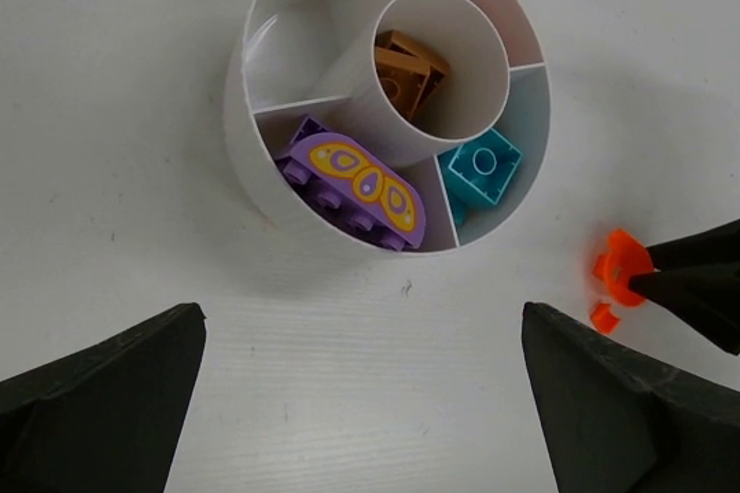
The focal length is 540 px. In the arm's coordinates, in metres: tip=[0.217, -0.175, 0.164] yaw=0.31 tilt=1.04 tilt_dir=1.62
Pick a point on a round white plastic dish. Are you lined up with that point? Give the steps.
Round white plastic dish: at (301, 62)
Going straight down, the gripper lands at: (254, 311)
Error right in the picture ≈ 0.021 m
Error up in the picture ≈ 0.137 m
Picture right, in the arm's axes = (cos(yaw), sin(yaw)) = (cos(0.31), sin(0.31)) = (0.952, 0.305)
Picture up, in the arm's axes = (-sin(yaw), cos(yaw)) = (-0.305, 0.952)
Move = error right * picture right + error up * picture up = 0.021 * (0.952, 0.305) + 0.137 * (-0.305, 0.952) = (-0.022, 0.137) m
Target = tip + move = (0.217, -0.175) + (-0.022, 0.137) = (0.195, -0.038) m
Distance to move = sqrt((-0.022)^2 + 0.137^2) = 0.139 m
Lined up (within 0.02 m)? 0.139 >= 0.02, so no
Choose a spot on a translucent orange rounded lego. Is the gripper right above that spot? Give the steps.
Translucent orange rounded lego: at (628, 258)
Going straight down, the gripper lands at: (254, 311)
Error right in the picture ≈ 0.256 m
Error up in the picture ≈ 0.036 m
Picture right, in the arm's axes = (cos(yaw), sin(yaw)) = (cos(0.31), sin(0.31)) = (0.952, 0.305)
Picture up, in the arm's axes = (-sin(yaw), cos(yaw)) = (-0.305, 0.952)
Move = error right * picture right + error up * picture up = 0.256 * (0.952, 0.305) + 0.036 * (-0.305, 0.952) = (0.233, 0.112) m
Target = tip + move = (0.217, -0.175) + (0.233, 0.112) = (0.450, -0.063) m
Distance to move = sqrt(0.233^2 + 0.112^2) = 0.259 m
Lined up (within 0.02 m)? 0.259 >= 0.02, so no
